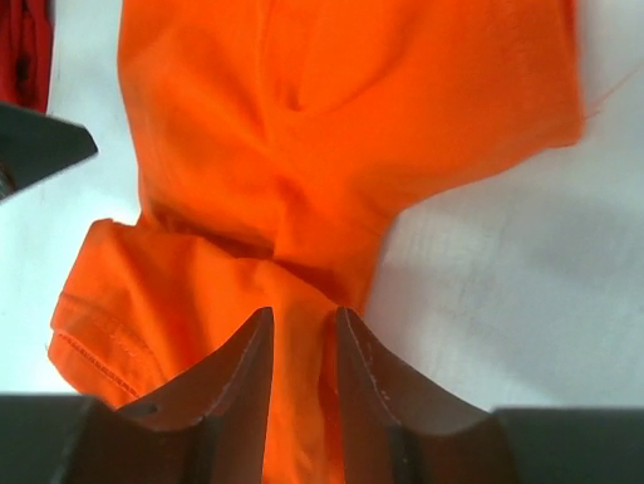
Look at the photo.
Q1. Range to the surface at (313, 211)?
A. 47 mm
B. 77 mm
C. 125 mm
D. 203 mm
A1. D

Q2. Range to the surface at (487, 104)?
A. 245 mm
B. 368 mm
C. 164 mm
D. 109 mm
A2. C

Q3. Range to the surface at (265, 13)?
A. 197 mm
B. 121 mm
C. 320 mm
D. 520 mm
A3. A

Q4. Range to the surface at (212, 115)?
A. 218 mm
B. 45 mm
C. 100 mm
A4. A

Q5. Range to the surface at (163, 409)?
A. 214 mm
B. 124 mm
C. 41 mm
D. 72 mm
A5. D

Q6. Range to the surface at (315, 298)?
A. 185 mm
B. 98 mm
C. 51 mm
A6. A

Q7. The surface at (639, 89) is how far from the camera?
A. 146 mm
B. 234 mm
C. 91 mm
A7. A

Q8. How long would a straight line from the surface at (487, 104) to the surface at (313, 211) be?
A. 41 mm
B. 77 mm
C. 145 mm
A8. B

